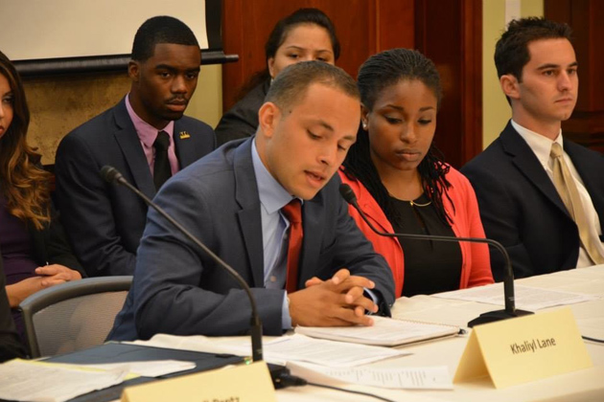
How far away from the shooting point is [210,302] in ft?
12.3

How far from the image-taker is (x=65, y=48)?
709 centimetres

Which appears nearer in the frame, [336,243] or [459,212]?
[336,243]

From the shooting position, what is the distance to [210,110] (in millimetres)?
7999

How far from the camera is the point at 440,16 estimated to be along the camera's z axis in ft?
31.1

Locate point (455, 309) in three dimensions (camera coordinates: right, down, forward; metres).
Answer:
(0.39, 0.28, 4.35)

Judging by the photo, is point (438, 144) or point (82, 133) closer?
point (82, 133)

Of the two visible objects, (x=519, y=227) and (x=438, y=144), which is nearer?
(x=519, y=227)

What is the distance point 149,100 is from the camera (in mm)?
6408

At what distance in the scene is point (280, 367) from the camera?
123 inches

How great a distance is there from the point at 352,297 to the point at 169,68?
2791 millimetres

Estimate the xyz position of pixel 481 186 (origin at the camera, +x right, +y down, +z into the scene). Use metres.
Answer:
(0.67, -0.06, 6.42)

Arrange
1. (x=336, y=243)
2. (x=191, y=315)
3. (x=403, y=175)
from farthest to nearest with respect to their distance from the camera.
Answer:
(x=403, y=175)
(x=336, y=243)
(x=191, y=315)

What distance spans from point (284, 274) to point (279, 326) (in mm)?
623

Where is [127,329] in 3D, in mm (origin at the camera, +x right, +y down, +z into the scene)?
(-413, 305, 4062)

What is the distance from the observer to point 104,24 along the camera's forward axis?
23.9 feet

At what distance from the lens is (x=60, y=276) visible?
5625 millimetres

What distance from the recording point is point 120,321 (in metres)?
4.12

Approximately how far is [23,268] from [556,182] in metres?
2.07

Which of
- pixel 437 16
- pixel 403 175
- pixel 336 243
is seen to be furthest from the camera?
pixel 437 16

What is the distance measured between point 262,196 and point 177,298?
58 cm

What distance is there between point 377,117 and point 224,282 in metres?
1.43

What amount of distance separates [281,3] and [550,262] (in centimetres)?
259
